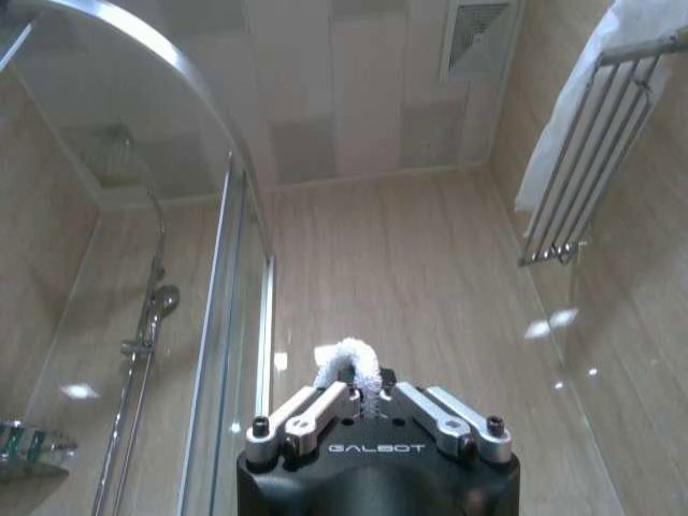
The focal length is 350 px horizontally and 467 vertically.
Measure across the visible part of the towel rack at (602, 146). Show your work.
Actual span ≈ 15.3 cm
Opposite edges: (569, 128), (624, 158)
Span in the image = √((624 - 569)² + (158 - 128)²) = 63 px
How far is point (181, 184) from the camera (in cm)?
153.0
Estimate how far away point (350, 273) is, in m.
1.428
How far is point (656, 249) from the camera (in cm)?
82.1
